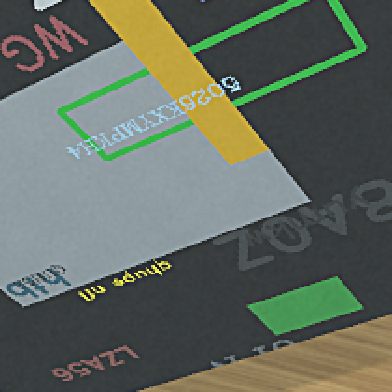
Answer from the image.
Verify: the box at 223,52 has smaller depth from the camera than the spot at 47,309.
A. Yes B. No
A
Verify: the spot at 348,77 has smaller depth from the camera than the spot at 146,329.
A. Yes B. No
A
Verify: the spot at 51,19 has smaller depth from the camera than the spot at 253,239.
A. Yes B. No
A
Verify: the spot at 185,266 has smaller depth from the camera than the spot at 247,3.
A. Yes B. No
B
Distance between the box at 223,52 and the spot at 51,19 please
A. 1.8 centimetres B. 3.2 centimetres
B
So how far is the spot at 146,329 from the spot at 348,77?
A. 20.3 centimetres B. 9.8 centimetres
B
